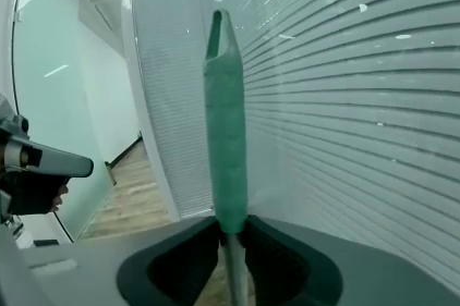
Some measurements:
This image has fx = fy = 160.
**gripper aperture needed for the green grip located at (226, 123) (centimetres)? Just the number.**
2.0

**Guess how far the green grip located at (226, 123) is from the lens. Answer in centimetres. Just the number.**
8.5

